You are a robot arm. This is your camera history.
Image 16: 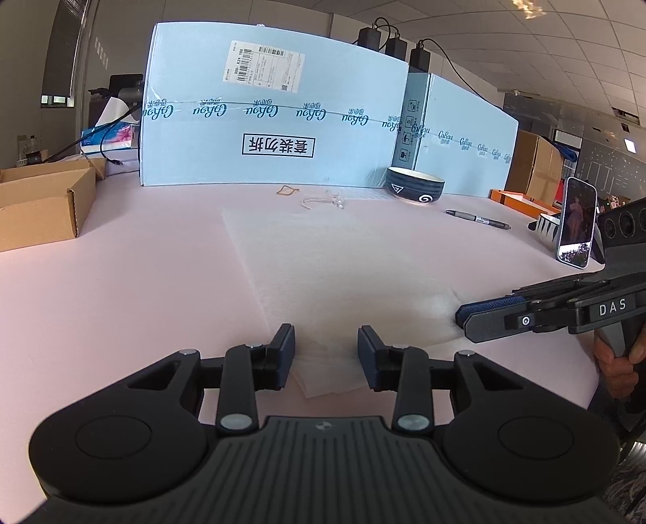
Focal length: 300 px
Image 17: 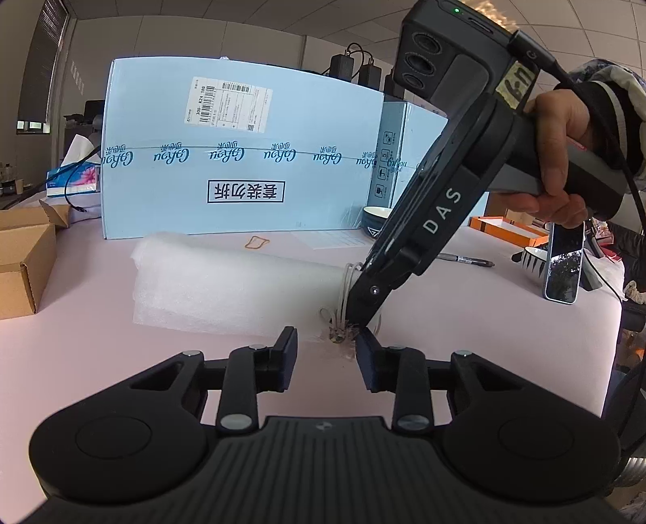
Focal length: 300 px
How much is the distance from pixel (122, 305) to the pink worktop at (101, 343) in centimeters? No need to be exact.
6 cm or so.
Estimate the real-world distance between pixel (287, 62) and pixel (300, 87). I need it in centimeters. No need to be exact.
Just about 421 cm.
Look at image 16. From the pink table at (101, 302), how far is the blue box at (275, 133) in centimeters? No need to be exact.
My estimate is 41 cm.
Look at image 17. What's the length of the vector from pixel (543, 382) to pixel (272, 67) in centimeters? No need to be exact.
Roughly 54 cm.
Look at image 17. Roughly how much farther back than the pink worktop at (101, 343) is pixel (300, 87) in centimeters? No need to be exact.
Something like 25 cm.
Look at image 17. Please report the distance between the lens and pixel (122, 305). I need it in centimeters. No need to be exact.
24 cm, roughly.
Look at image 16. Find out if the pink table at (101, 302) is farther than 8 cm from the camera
yes
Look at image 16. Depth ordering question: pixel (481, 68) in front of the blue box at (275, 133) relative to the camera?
no
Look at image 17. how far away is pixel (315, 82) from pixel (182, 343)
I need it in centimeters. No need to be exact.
Around 44 cm, point to point.
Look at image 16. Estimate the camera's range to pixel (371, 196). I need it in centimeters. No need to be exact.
Roughly 54 cm from the viewpoint.
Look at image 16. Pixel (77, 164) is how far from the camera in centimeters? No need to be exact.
36 cm, roughly.
